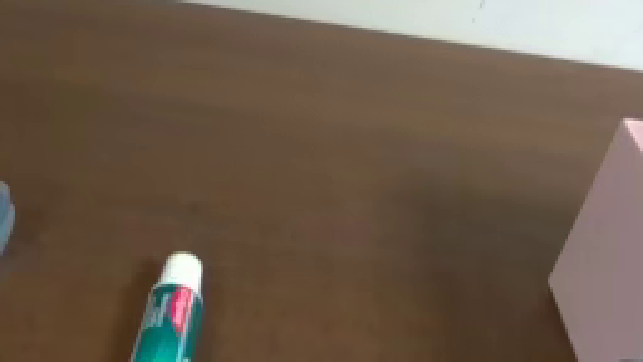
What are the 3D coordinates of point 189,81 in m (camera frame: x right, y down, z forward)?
(-0.085, -0.063, 0.512)

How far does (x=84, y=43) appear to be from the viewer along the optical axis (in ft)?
1.733

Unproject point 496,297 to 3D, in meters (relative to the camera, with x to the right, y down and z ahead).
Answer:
(0.079, 0.053, 0.395)

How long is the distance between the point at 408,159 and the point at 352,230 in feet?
0.272

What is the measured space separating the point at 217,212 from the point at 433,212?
116mm

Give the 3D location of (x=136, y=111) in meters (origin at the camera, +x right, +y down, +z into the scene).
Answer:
(-0.109, -0.040, 0.468)

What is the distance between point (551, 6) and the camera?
0.622 m

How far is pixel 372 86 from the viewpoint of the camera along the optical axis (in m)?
0.552

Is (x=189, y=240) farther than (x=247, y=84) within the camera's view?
No

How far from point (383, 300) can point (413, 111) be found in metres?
0.184

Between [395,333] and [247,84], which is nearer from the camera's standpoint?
[395,333]

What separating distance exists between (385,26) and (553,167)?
0.187 m

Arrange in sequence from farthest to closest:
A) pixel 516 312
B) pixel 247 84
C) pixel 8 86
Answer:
pixel 247 84 → pixel 8 86 → pixel 516 312

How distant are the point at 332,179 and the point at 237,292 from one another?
0.111 m

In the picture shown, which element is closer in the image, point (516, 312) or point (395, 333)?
point (395, 333)

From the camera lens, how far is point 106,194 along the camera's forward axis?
1.311 feet

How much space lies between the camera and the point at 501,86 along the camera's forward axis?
58.8 cm

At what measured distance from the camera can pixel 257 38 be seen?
0.580m

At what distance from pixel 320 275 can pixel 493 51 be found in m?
0.319

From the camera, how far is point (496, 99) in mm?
571

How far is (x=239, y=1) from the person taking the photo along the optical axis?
61.5 centimetres

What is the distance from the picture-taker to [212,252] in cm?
38.0

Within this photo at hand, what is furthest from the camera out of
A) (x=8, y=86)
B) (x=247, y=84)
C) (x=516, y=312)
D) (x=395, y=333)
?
(x=247, y=84)
